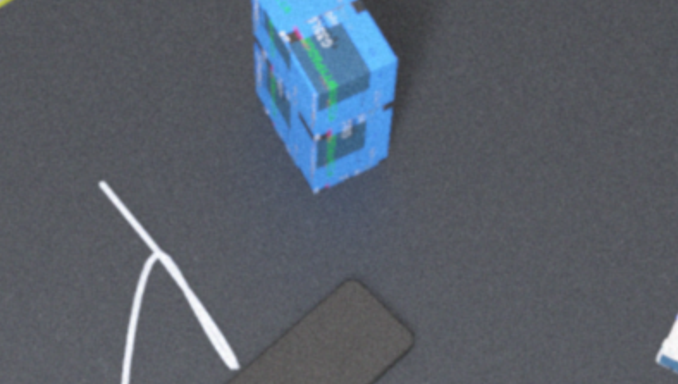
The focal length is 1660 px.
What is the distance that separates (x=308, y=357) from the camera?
3.970 feet

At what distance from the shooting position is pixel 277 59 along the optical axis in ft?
3.907

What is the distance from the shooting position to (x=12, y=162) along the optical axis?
50.49 inches

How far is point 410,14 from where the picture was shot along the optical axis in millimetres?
1348

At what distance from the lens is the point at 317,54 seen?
1.150 m

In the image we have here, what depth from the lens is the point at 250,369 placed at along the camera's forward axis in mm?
1205

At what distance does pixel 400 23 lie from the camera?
4.409 feet
